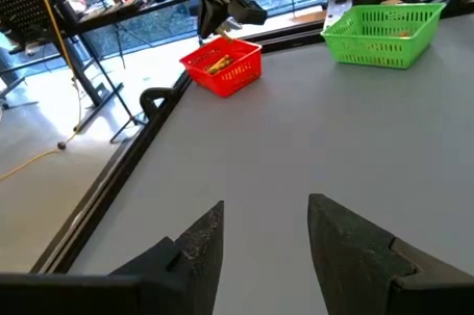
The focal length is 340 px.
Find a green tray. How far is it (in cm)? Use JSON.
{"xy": [391, 27], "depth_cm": 57.7}
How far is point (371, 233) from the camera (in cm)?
7.6
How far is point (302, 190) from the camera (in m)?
0.390
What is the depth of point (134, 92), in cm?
304.0
